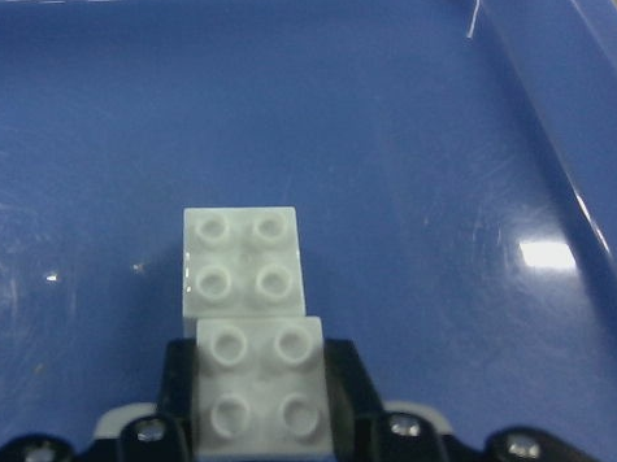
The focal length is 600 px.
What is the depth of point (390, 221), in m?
0.19
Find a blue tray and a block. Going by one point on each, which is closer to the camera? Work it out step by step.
Blue tray: at (44, 77), depth ≈ 22.2 cm
Block: at (243, 271), depth ≈ 15.9 cm
Compare the depths: 15.9 < 22.2
Closer: block
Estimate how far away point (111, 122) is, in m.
0.21
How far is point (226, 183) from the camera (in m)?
0.20
